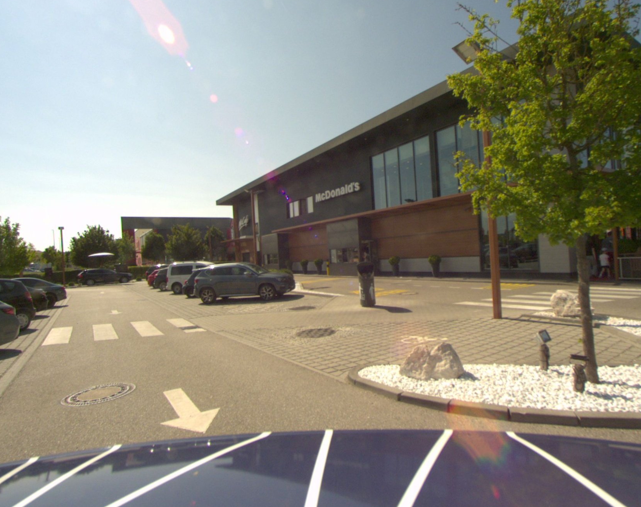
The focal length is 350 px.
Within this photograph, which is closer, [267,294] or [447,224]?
[267,294]

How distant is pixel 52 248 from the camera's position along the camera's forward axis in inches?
3025

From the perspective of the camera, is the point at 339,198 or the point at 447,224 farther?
the point at 339,198

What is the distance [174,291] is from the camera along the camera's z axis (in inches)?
815

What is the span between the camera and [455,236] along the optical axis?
1803cm

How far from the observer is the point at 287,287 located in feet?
47.8

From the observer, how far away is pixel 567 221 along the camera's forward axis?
131 inches

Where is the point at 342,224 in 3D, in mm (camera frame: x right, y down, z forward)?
(1568, -1987, 24247)

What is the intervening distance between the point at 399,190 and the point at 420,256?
13.6ft

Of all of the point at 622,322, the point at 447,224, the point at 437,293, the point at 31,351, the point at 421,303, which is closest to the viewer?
the point at 622,322

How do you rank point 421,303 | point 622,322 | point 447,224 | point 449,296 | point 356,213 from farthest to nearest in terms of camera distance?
point 356,213 → point 447,224 → point 449,296 → point 421,303 → point 622,322

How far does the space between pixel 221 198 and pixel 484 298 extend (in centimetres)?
3774

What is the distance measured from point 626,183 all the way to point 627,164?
0.19 metres

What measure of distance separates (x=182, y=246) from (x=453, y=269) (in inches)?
1426

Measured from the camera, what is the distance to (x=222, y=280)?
14868 millimetres

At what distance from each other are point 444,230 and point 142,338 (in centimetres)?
1495

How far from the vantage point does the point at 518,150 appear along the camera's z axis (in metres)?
3.38

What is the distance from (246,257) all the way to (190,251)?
26.3 feet

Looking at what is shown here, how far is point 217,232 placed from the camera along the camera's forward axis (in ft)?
259

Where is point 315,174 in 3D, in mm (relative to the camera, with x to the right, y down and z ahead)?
(-372, -6454, 29043)

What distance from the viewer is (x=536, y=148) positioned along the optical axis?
3216 millimetres

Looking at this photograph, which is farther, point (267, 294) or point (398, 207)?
point (398, 207)

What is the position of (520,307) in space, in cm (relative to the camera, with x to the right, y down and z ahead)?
(552, 149, 956)
